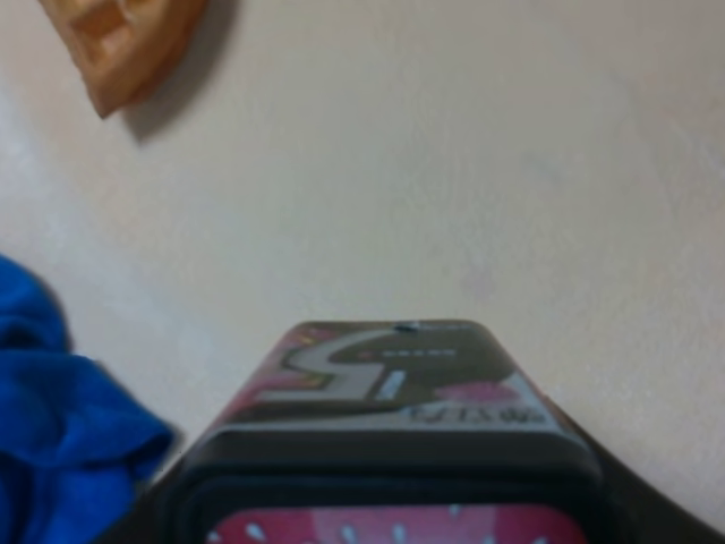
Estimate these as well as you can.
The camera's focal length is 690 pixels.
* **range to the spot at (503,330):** 254 millimetres
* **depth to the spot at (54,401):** 236 millimetres
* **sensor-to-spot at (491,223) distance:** 256 millimetres
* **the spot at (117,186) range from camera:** 272 millimetres
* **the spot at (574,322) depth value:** 251 millimetres
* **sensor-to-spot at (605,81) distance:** 253 millimetres
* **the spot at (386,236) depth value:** 260 millimetres
